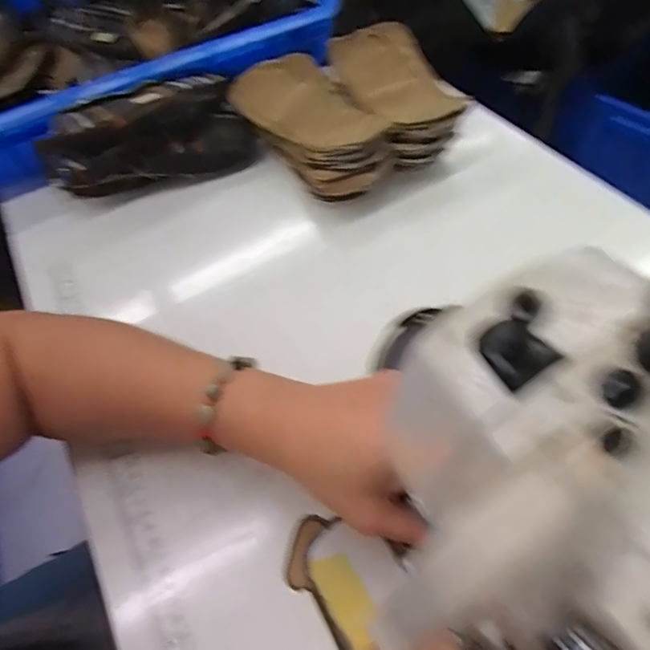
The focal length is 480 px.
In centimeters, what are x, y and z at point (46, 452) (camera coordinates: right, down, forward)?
(-42.6, 19.6, 73.4)

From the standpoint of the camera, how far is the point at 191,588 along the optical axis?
0.295 m

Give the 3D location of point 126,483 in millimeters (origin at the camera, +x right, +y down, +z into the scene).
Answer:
(-138, 110, 334)

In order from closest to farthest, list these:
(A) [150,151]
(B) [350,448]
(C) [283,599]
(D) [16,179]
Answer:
1. (B) [350,448]
2. (C) [283,599]
3. (A) [150,151]
4. (D) [16,179]

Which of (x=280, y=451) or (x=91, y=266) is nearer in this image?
(x=280, y=451)

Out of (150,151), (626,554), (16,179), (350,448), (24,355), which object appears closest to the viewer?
(626,554)

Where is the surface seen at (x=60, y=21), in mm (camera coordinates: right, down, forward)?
(-365, -419, 663)

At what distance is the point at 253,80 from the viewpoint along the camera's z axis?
1.691ft

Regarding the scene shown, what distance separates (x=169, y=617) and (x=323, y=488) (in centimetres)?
12.7

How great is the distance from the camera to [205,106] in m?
0.510

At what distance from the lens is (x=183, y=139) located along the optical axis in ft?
1.661

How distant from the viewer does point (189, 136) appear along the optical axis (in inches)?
20.02

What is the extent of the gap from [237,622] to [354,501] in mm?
107

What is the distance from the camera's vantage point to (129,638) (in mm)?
279

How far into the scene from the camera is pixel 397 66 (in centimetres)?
55.6

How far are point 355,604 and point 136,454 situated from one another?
18.2 centimetres

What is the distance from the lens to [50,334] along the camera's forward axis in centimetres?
32.8

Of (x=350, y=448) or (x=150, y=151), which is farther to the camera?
(x=150, y=151)

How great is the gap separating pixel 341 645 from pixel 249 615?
57mm

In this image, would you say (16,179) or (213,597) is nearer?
(213,597)

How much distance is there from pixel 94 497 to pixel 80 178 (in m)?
0.322

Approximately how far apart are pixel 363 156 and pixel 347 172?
2.6 centimetres

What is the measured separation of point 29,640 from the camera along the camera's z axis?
409 mm
